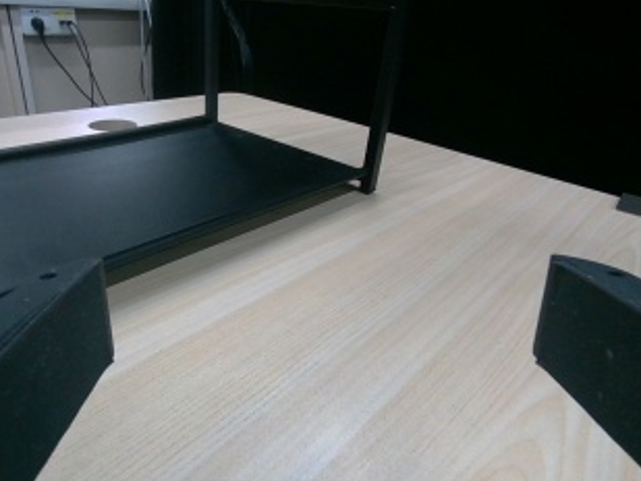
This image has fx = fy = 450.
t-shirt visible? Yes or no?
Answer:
No
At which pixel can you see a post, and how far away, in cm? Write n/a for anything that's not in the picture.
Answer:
x=384, y=96, 36.6 centimeters
